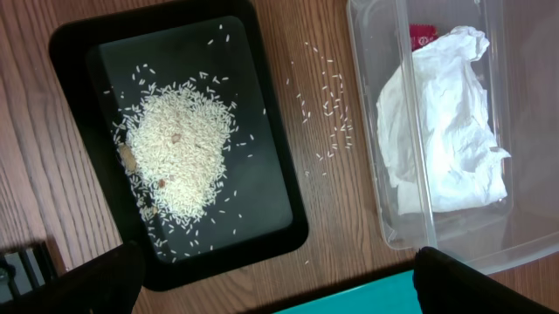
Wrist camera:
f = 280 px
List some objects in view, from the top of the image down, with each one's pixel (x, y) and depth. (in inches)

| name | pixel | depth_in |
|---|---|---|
| red packet | [421, 35] | 11.5 |
| black plastic part | [80, 59] | 11.2 |
| black tray | [102, 64] | 11.3 |
| clear plastic container | [519, 71] | 14.2 |
| brown debris piece | [125, 152] | 11.9 |
| crumpled white tissue | [463, 157] | 12.7 |

